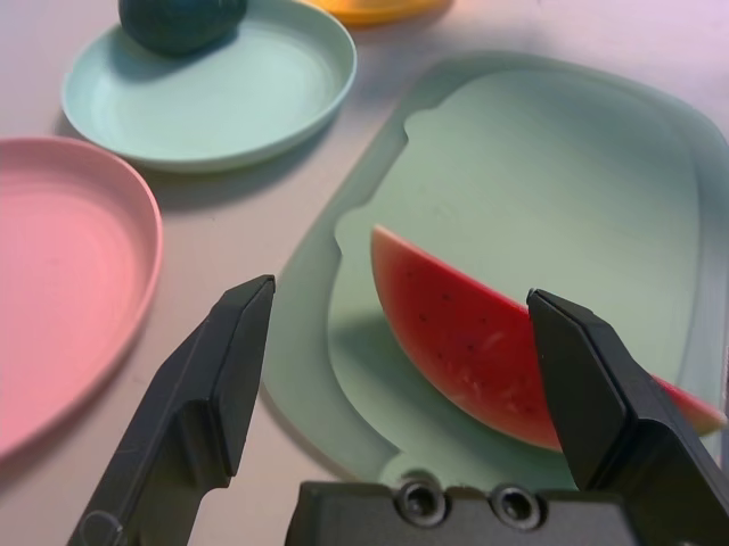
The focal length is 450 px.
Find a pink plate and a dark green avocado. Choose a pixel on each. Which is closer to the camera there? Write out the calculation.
Pink plate: at (80, 213), depth ≈ 26.3 cm
Dark green avocado: at (171, 27), depth ≈ 32.4 cm
Comparison: 26.3 < 32.4
Closer: pink plate
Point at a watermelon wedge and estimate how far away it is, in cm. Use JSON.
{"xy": [467, 336], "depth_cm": 15.9}
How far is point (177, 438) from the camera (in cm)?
7.7
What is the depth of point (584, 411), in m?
0.092
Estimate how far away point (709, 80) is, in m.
0.326
